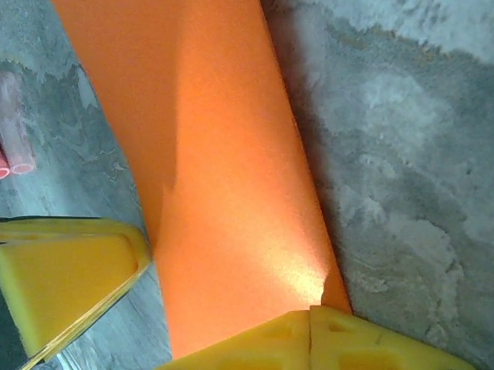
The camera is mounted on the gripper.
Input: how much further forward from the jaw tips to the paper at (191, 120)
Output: approximately 35 mm
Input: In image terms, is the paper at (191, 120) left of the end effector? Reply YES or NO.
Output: YES
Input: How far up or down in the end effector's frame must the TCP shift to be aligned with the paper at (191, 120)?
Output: up by 38 mm
